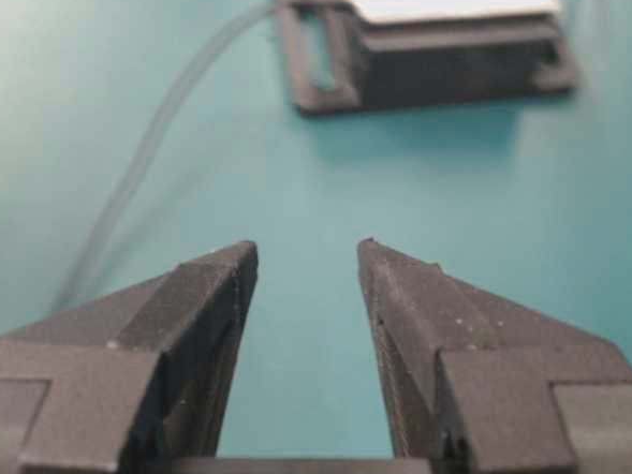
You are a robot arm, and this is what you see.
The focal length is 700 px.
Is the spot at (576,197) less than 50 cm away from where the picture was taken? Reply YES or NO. YES.
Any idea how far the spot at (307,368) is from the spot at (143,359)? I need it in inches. Around 8.5 in.
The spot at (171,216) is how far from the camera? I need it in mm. Around 317 mm.
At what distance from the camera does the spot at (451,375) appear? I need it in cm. Around 8.0 cm.
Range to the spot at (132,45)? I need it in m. Around 0.365 m.
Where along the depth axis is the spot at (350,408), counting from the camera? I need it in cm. Around 28.6 cm.
